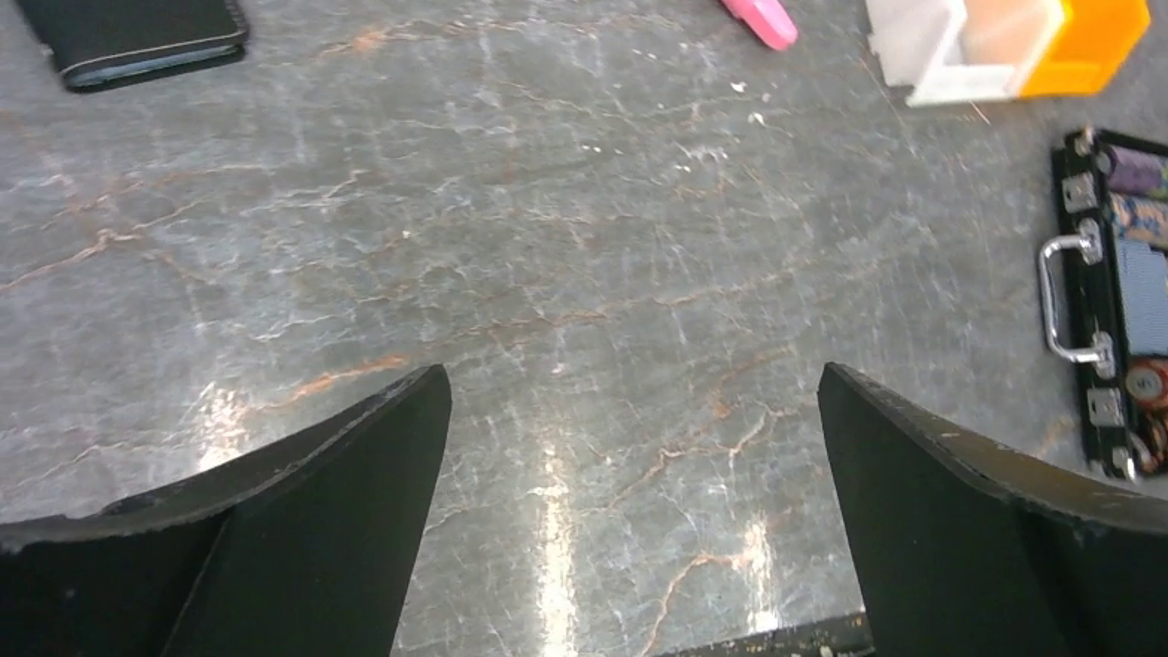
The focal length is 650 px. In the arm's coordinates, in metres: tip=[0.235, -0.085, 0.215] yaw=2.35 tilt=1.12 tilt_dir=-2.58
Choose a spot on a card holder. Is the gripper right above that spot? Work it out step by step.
Card holder: at (142, 9)
Going straight down, the gripper lands at: (472, 405)
Error right in the picture ≈ -0.155 m
Error up in the picture ≈ 0.169 m
Picture right, in the arm's axes = (cos(yaw), sin(yaw)) = (cos(2.35), sin(2.35)) = (-0.703, 0.711)
Picture up, in the arm's axes = (-sin(yaw), cos(yaw)) = (-0.711, -0.703)
Move = error right × picture right + error up × picture up = -0.155 × (-0.703, 0.711) + 0.169 × (-0.711, -0.703) = (-0.011, -0.229) m
Target = tip + move = (0.235, -0.085) + (-0.011, -0.229) = (0.224, -0.314) m
Length of the move = √((-0.011)² + (-0.229)²) = 0.229 m
Lined up (within 0.02 m)? 0.229 ≥ 0.02, so no
